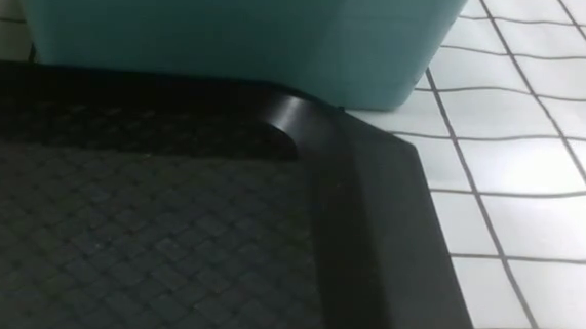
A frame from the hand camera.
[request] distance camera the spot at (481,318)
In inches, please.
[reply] That's 13.1in.
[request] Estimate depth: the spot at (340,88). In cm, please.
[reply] 42.5cm, roughly.
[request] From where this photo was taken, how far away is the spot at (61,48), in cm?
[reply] It's about 40.3cm away.
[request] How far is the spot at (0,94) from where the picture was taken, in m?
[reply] The camera is 0.398m from the spot at (0,94).
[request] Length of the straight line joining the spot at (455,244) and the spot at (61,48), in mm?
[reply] I'd say 187mm.
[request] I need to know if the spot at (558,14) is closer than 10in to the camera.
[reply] No
